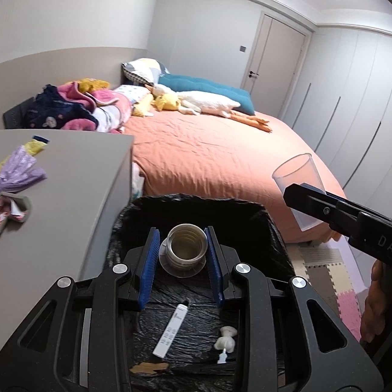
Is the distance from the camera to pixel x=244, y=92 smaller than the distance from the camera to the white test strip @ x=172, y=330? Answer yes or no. No.
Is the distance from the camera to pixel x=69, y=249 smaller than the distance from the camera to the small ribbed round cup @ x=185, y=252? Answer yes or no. No.
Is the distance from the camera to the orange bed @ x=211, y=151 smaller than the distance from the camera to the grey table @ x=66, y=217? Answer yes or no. No.
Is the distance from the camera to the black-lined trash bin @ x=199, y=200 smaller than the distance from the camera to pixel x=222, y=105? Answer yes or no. Yes.
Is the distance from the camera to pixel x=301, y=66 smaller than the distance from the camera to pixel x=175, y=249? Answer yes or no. No.
